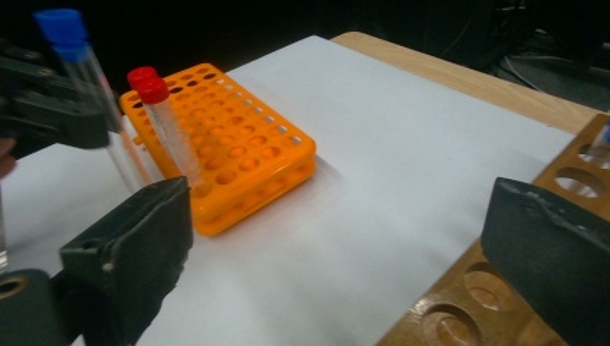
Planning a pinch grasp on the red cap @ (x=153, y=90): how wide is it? 1.9 centimetres
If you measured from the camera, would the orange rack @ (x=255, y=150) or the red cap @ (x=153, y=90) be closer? The red cap is in front.
